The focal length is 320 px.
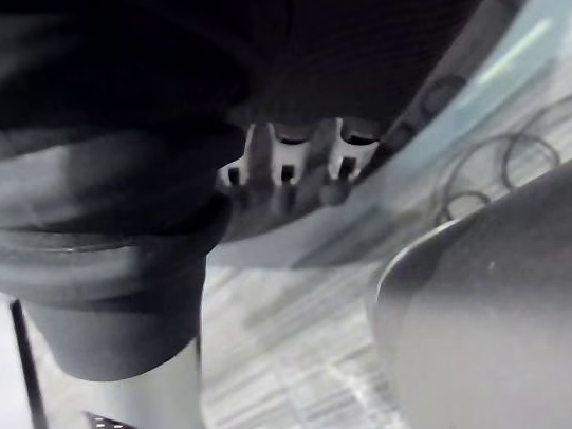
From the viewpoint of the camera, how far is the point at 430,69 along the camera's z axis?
7.6cm

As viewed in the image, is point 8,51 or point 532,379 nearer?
point 8,51

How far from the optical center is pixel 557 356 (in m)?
0.082

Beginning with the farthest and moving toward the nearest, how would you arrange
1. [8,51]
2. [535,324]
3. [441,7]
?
1. [535,324]
2. [441,7]
3. [8,51]

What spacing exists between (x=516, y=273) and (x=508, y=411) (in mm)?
38

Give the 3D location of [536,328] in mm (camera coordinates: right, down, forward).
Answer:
(62, 29, 86)

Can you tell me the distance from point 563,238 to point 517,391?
4.2 cm

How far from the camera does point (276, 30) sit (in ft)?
0.158

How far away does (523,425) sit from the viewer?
0.294 ft

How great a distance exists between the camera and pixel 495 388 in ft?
0.311

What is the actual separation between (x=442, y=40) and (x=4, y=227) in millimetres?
82

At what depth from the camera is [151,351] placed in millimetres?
60

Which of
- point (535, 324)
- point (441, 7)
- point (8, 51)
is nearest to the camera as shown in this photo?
point (8, 51)

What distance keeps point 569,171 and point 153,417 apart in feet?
0.396

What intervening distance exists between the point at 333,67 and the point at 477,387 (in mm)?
99

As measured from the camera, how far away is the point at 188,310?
6.2cm

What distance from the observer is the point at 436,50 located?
66 mm

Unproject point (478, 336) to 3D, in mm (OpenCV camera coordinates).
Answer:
(56, 36, 99)

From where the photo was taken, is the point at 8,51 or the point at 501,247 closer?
the point at 8,51

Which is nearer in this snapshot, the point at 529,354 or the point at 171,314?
the point at 171,314

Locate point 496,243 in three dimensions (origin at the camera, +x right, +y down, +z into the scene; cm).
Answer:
(6.2, 0.9, 10.1)

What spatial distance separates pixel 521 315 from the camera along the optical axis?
9.0cm

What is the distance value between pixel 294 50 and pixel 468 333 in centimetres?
9.2
